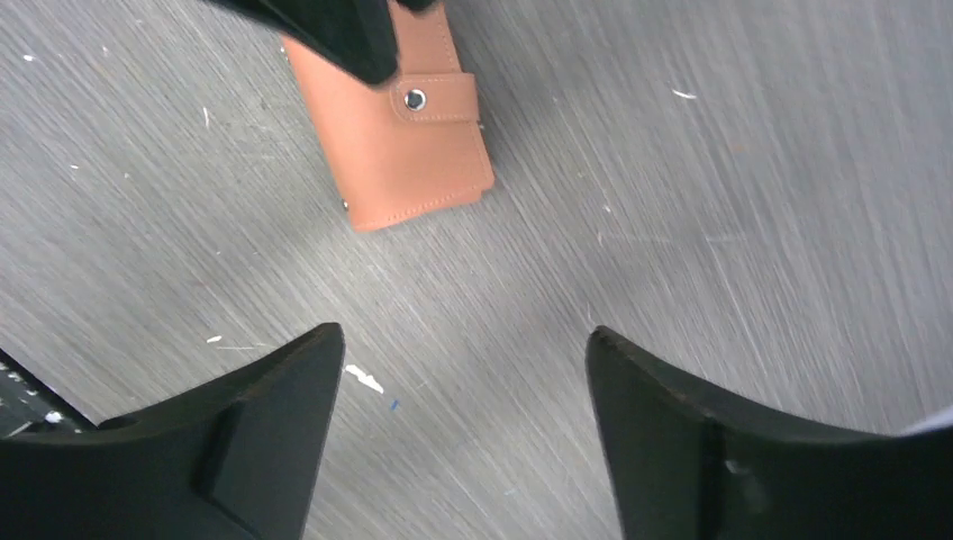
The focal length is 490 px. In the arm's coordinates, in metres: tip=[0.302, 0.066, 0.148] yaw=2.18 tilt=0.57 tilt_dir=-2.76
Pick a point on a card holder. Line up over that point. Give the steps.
Card holder: at (398, 128)
Where the gripper would land: (429, 234)
Error right in the picture ≈ -0.015 m
Error up in the picture ≈ 0.058 m
Picture right, in the arm's axes = (cos(yaw), sin(yaw)) = (cos(2.18), sin(2.18)) = (-0.572, 0.820)
Picture up, in the arm's axes = (-sin(yaw), cos(yaw)) = (-0.820, -0.572)
Move = error right * picture right + error up * picture up = -0.015 * (-0.572, 0.820) + 0.058 * (-0.820, -0.572) = (-0.039, -0.045) m
Goal = tip + move = (0.302, 0.066) + (-0.039, -0.045) = (0.263, 0.021) m
Distance to move = sqrt((-0.039)^2 + (-0.045)^2) = 0.060 m
Already lined up (within 0.02 m)? 0.060 >= 0.02, so no
